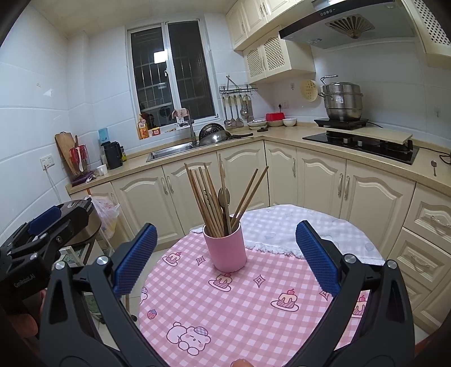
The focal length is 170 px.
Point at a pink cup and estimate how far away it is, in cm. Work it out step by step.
Position in the image: (227, 253)
Edge pixels: (208, 250), (244, 244)
Size in pixels = √((244 - 208)² + (250 - 244)²) = 36 px
True size ≈ 7.6 cm
Distance = focal length × true size / size in pixels = 170 × 7.6 / 36 = 35.9 cm
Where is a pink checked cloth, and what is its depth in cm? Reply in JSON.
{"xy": [201, 315], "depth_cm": 24.9}
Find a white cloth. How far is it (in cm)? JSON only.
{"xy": [268, 228], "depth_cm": 47.0}
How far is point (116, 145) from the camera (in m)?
1.26
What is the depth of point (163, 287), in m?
0.32
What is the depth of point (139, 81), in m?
1.51
